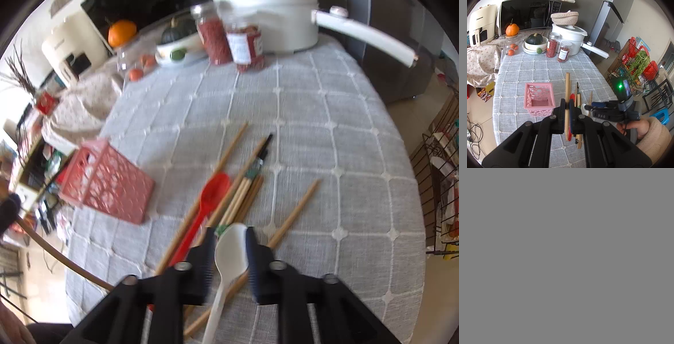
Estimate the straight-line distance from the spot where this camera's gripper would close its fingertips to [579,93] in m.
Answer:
0.223

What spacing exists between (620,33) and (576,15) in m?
2.644

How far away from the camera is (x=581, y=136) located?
0.217 m

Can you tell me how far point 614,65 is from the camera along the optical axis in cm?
103.6

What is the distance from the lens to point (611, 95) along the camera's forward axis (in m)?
0.383

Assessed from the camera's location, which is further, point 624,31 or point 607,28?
point 624,31

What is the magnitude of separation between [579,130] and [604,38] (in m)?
0.837

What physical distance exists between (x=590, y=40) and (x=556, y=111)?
66.4 cm

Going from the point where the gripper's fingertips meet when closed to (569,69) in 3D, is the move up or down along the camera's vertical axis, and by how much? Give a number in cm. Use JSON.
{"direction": "up", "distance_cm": 9.7}

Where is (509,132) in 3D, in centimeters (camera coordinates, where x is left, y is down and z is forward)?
(18.7, 16.8, 16.7)

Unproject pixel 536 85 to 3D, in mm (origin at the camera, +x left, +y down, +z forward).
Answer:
(84, 12, 212)

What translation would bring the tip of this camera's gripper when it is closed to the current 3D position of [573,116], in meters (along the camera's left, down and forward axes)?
(-0.007, 0.001, -0.054)

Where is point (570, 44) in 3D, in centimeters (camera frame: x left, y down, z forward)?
(-1.7, -18.8, 38.0)

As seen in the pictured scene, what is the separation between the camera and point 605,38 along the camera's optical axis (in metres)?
0.653

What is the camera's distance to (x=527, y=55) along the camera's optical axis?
1.382 ft

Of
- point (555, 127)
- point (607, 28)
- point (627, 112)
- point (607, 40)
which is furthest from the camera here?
point (607, 40)

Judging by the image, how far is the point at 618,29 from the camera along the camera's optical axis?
765 millimetres

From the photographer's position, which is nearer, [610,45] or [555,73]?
[555,73]

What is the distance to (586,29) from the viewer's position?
1.823ft

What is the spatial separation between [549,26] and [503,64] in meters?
0.457

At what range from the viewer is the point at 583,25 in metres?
0.560

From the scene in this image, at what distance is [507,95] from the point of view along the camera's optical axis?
247 mm

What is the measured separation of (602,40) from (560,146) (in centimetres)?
83.8

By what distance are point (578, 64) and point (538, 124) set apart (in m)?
0.456

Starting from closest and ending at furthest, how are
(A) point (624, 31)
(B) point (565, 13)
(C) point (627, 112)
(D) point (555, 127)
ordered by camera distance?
(D) point (555, 127) < (C) point (627, 112) < (B) point (565, 13) < (A) point (624, 31)

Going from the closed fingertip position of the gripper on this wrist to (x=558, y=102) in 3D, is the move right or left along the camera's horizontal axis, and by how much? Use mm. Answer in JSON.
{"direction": "left", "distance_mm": 33}

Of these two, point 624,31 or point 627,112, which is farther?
point 624,31
